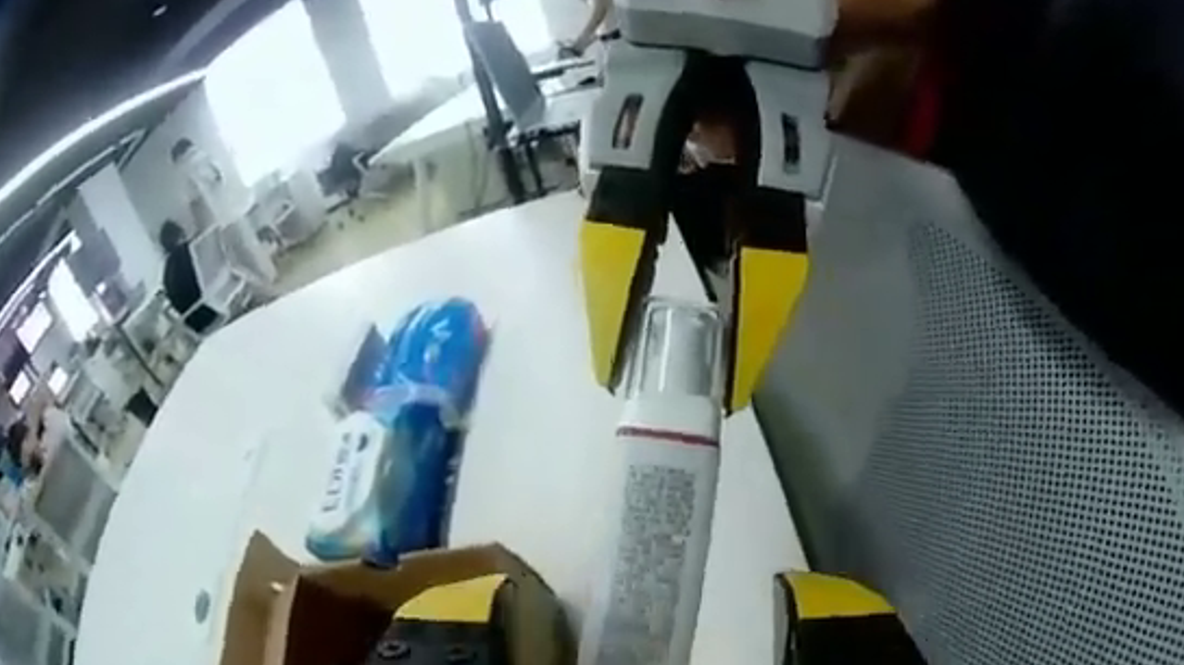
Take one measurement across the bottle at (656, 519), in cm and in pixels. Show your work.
Physical size ≈ 2.2 cm
Opposite edges: (617, 513), (709, 529)
Size in the image = √((709 - 617)² + (529 - 513)²) = 93 px
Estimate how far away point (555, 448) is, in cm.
36.5
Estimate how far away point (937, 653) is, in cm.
16.7
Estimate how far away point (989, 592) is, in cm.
14.9
